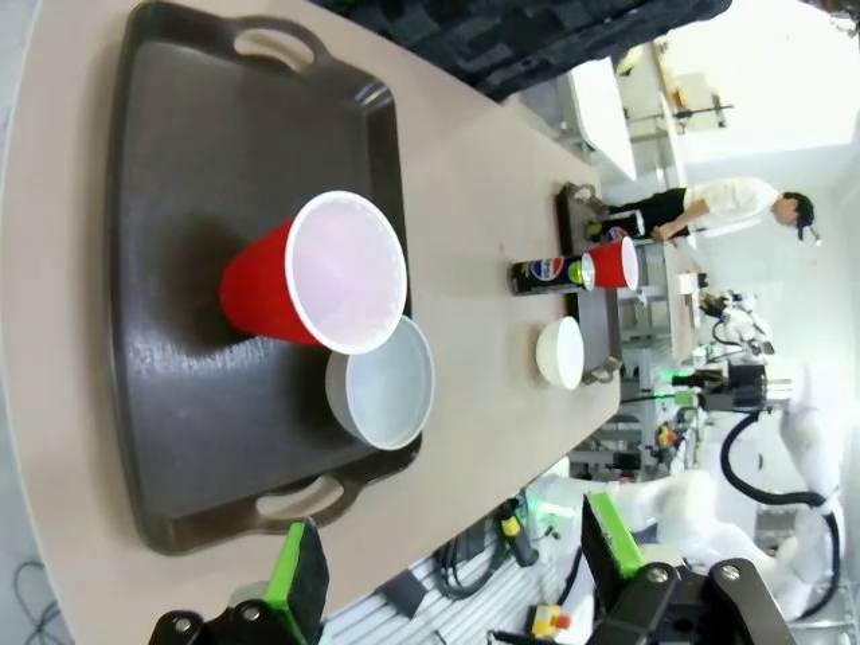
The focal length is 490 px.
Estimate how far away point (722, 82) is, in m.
3.368
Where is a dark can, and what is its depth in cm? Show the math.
Pixel: (551, 274)
Endpoints: (509, 280), (595, 270)
Span in the image = √((595 - 509)² + (280 - 270)²) = 87 px
Physical span ≈ 12.7 cm
Depth = focal length · physical span / span in the image = 490 · 12.7 / 87 = 71.5 cm
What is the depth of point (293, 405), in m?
0.400
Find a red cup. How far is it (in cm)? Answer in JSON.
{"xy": [616, 265], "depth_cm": 64.0}
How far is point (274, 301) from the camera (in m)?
0.275
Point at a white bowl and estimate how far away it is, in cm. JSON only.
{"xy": [380, 390], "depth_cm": 44.2}
